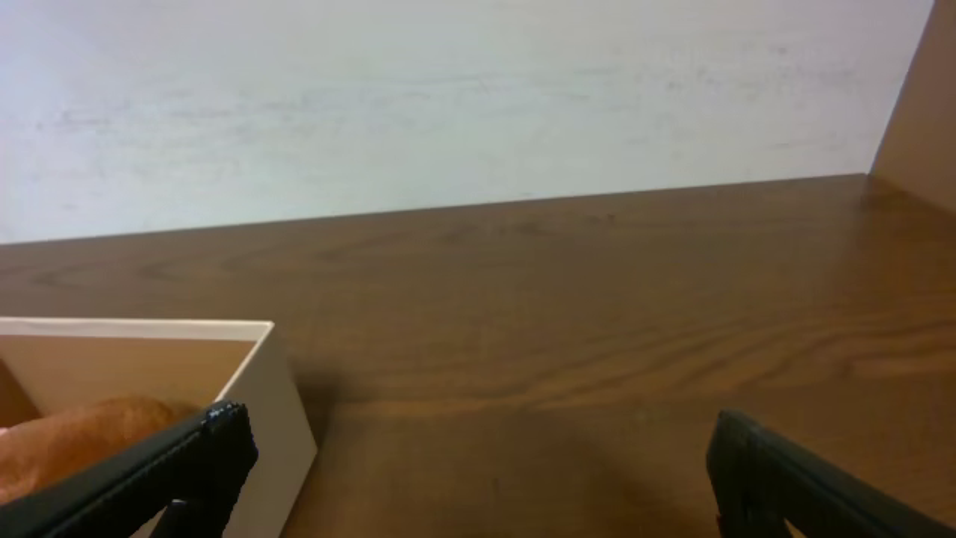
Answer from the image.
[request] What is the separation between the fingertips and the brown plush toy, in m?
[reply] 0.219 m.
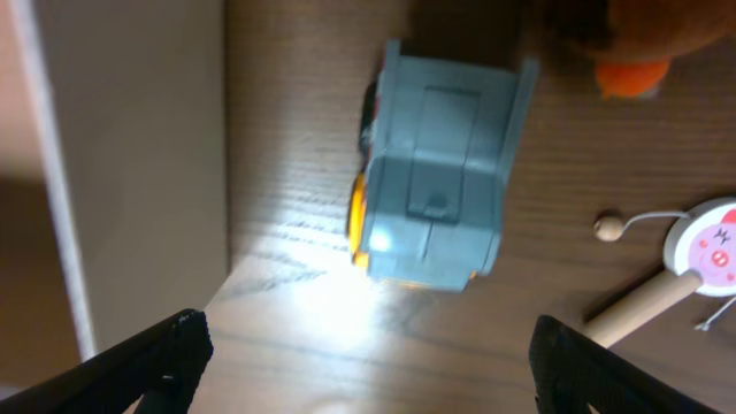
[request] What is the separation between the fingertips and the brown plush toy, in m?
[reply] 0.122 m.
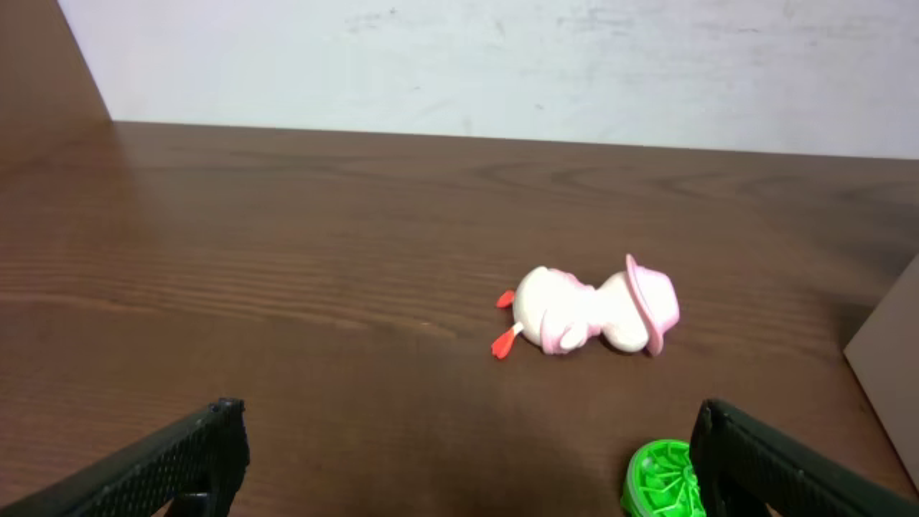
[request] What is the separation between the fingertips and the pink duck toy at 566,310, in m?
[reply] 0.214 m.
